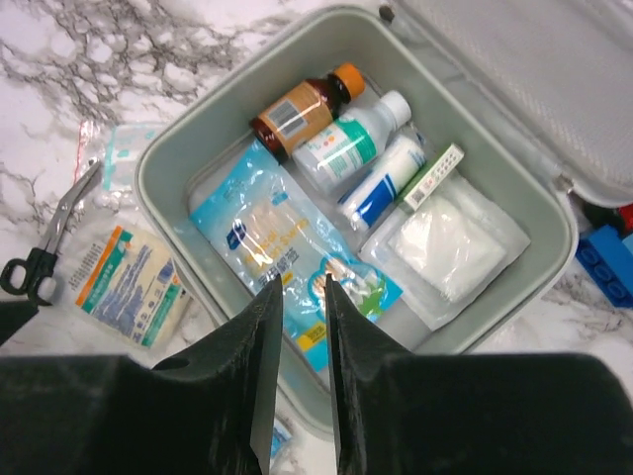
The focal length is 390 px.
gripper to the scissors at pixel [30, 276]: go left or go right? left
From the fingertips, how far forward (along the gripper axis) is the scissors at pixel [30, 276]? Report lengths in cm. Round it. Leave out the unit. 12
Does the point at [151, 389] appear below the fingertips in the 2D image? yes
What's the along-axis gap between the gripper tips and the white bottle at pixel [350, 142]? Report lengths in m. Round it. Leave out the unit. 0.17
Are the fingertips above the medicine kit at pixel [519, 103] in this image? no
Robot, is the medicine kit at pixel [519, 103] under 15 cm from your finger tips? no
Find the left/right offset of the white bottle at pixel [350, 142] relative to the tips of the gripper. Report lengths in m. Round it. right by 0.03
